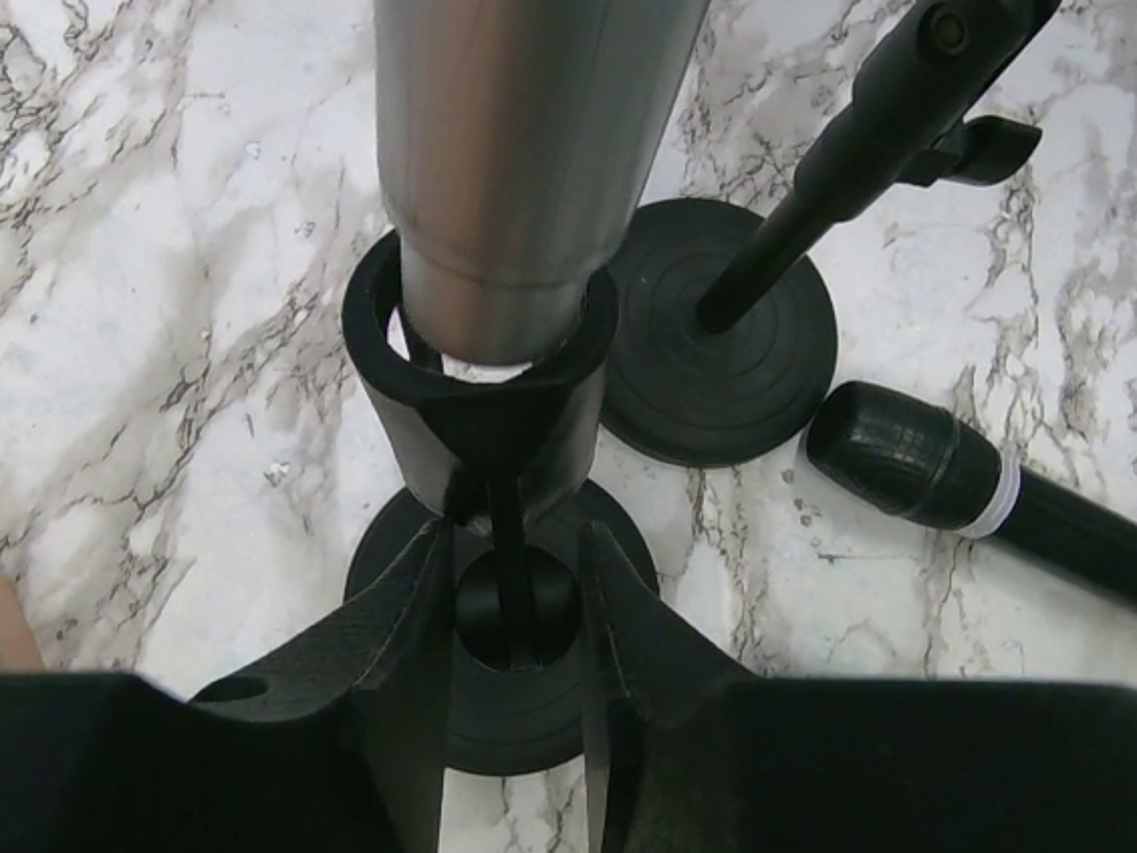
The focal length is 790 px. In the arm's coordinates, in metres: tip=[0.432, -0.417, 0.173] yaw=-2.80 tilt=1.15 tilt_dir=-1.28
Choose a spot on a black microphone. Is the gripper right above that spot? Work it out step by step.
Black microphone: at (896, 450)
Spot straight below the gripper: (519, 541)
Error right in the picture ≈ 0.145 m
Error up in the picture ≈ 0.052 m
Picture right, in the arm's axes = (cos(yaw), sin(yaw)) = (cos(-2.80), sin(-2.80)) = (-0.942, -0.335)
Picture up, in the arm's axes = (-sin(yaw), cos(yaw)) = (0.335, -0.942)
Move = error right × picture right + error up × picture up = 0.145 × (-0.942, -0.335) + 0.052 × (0.335, -0.942) = (-0.119, -0.098) m
Target = tip + move = (0.432, -0.417) + (-0.119, -0.098) = (0.313, -0.515) m
Distance to move = √((-0.119)² + (-0.098)²) = 0.154 m
Lined up (within 0.02 m)? 0.154 ≥ 0.02, so no
